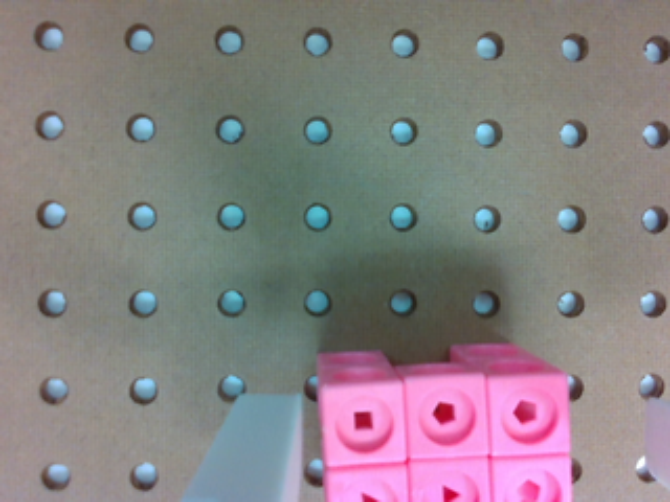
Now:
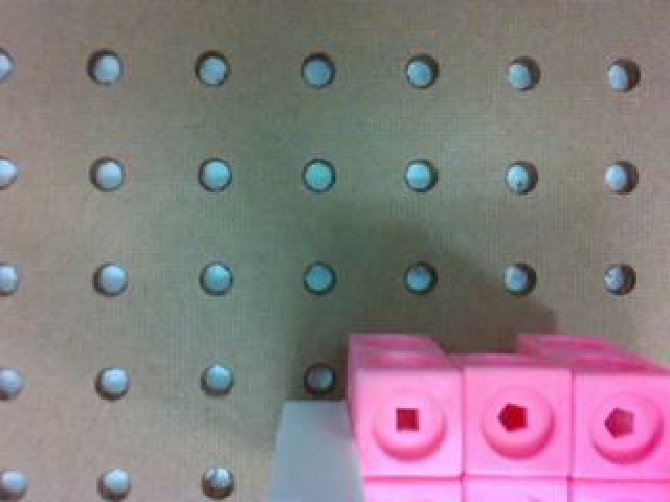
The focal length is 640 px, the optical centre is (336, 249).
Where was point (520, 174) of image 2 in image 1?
[486, 216]
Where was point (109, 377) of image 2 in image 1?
[141, 385]
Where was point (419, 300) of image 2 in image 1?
[401, 321]
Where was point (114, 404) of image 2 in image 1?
[145, 408]
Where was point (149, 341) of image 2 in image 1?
[175, 355]
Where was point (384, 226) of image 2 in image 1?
[372, 260]
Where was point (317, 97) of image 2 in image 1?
[316, 152]
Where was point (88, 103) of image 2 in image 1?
[127, 157]
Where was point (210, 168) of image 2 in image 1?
[227, 211]
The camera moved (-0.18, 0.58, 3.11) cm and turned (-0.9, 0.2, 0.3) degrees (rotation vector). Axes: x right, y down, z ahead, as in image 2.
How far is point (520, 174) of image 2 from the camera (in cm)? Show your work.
Same point in image 1: (486, 216)
Lens distortion: small
With the camera's turn undone = (486, 216) rotated by (0.9, -0.2, -0.3) degrees = (484, 205)
Disparity in x = 484 − 520 = -36 px
Pixels from centre = 484 − 336 = 148 px
Depth = (focal length × move right − pixels from centre × move ahead) / disparity = (640 × (-0.18) − 148 × 3.11) / (-36) = (-115.2 − 460.28) / (-36) = -575.48 / (-36) = 16.0 cm
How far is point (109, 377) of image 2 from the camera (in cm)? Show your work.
Same point in image 1: (141, 385)
Lens distortion: small
With the camera's turn undone = (141, 385) rotated by (0.9, -0.2, -0.3) degrees = (140, 376)
Disparity in x = 140 − 109 = 31 px
Pixels from centre = 140 − 336 = -196 px
Depth = (focal length × move right − pixels from centre × move ahead) / disparity = (640 × (-0.18) − (-196) × 3.11) / 31 = (-115.2 − (-609.56)) / 31 = 494.36 / 31 = 15.9 cm
